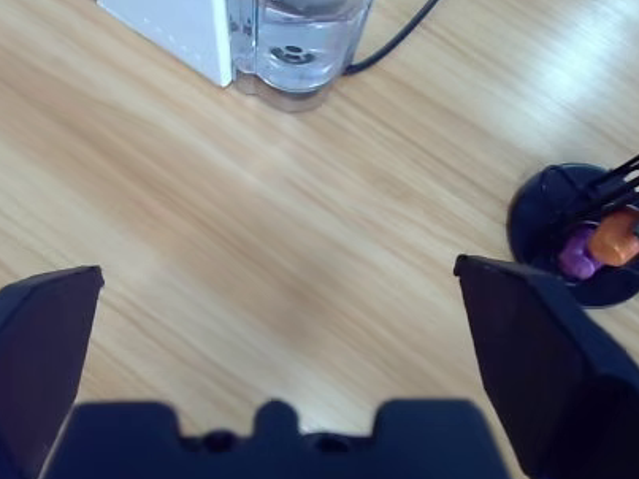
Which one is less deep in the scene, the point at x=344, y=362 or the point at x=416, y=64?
The point at x=344, y=362
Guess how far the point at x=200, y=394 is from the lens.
301mm
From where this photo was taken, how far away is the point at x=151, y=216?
334mm
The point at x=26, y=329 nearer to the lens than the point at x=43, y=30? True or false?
True
